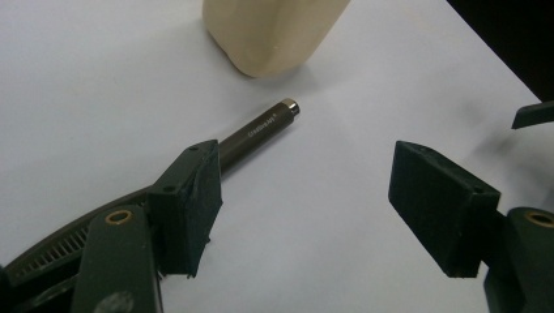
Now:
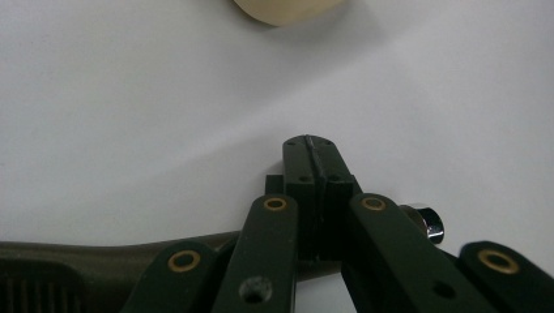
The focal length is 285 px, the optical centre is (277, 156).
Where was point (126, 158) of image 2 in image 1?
[175, 135]
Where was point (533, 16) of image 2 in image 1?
[421, 82]
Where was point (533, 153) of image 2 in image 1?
hidden
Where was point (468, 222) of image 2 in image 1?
[360, 191]
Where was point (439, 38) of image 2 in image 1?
[354, 90]
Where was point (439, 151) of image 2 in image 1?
[346, 152]
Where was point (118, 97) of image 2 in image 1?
[172, 106]
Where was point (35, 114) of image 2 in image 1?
[134, 110]
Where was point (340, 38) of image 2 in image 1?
[292, 86]
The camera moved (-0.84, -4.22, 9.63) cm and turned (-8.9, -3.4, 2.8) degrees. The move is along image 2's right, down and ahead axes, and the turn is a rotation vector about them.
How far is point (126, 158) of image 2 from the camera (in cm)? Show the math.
Same point in image 1: (175, 135)
Lens distortion: small
Without the rotation = (175, 135) rotated by (8.9, 3.4, -2.8) degrees = (190, 95)
Parallax in x = 190 - 126 = 64 px
Pixels from centre = 190 - 277 = -87 px
Depth = (focal length * move right - pixels from centre * move ahead) / parallax = (285 * (-0.84) - (-87) * 9.63) / 64 = (-239.4 - (-837.81)) / 64 = 598.41 / 64 = 9.4 cm
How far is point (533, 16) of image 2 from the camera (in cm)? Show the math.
Same point in image 1: (421, 82)
Lens distortion: small
Without the rotation = (421, 82) rotated by (8.9, 3.4, -2.8) degrees = (447, 21)
Parallax in x = 447 - 533 = -86 px
Pixels from centre = 447 - 277 = 170 px
Depth = (focal length * move right - pixels from centre * move ahead) / parallax = (285 * (-0.84) - 170 * 9.63) / (-86) = (-239.4 - 1637.1) / (-86) = -1876.5 / (-86) = 21.8 cm
